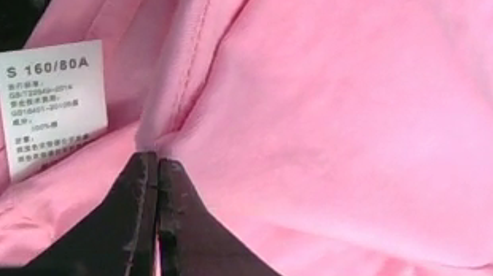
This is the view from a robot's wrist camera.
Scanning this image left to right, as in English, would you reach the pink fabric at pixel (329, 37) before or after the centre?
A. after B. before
A
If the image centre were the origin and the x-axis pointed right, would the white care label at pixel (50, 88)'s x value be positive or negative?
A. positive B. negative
B
